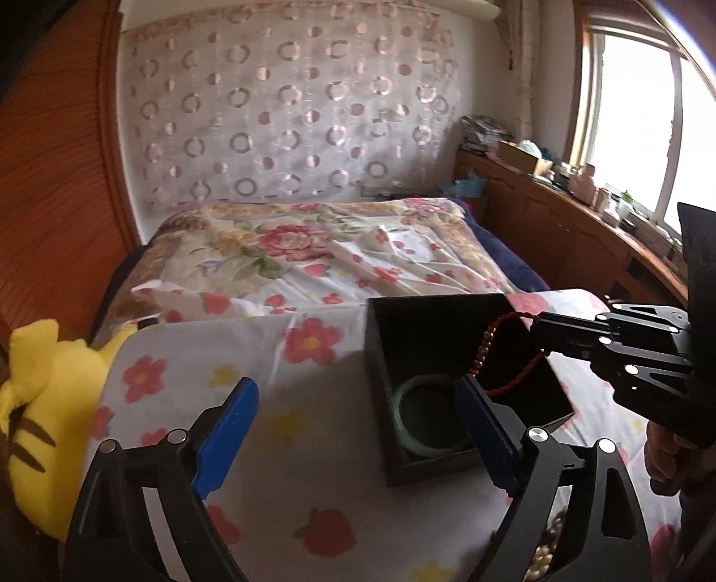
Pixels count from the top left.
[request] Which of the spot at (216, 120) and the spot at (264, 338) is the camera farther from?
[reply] The spot at (216, 120)
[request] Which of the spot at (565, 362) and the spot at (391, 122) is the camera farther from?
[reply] The spot at (391, 122)
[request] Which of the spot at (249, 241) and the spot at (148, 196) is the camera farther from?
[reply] The spot at (148, 196)
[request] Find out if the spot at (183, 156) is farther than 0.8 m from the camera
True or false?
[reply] True
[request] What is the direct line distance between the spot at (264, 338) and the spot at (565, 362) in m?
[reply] 0.32 m
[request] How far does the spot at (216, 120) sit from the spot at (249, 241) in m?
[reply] 1.14 m
